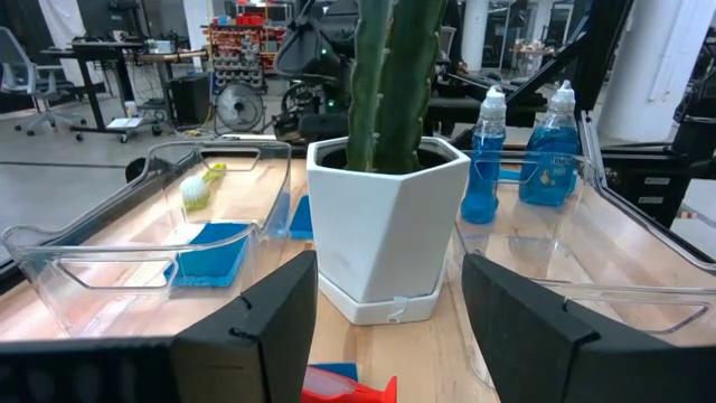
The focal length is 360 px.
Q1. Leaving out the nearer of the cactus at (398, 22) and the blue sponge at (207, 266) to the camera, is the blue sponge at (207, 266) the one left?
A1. yes

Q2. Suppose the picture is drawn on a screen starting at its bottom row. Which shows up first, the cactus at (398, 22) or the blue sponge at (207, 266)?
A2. the blue sponge

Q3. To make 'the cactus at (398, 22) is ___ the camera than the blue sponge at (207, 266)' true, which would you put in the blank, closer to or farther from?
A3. closer to

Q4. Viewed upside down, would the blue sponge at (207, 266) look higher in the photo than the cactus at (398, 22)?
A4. yes

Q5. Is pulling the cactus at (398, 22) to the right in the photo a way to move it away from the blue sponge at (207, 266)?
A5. yes

